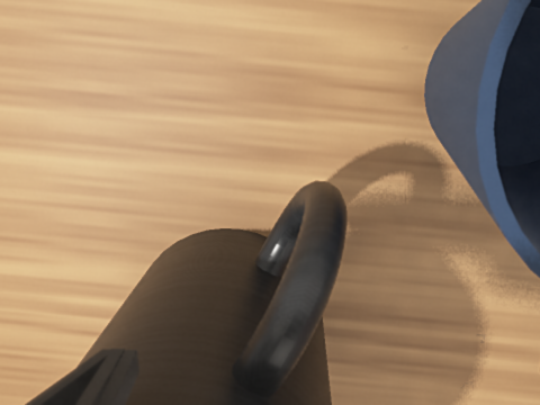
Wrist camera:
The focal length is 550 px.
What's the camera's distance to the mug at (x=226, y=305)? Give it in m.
0.137 metres
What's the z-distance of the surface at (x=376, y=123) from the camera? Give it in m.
0.188 metres
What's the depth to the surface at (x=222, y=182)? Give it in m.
0.196 metres
